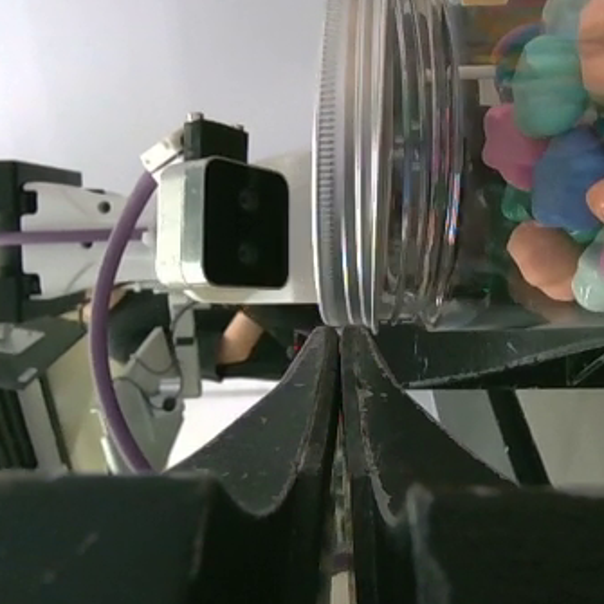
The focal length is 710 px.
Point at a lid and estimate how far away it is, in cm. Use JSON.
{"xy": [352, 112], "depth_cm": 14.9}
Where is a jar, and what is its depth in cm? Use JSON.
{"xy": [585, 152], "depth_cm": 14.7}
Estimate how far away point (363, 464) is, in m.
0.080
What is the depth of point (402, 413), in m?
0.097
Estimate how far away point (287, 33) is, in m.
0.915
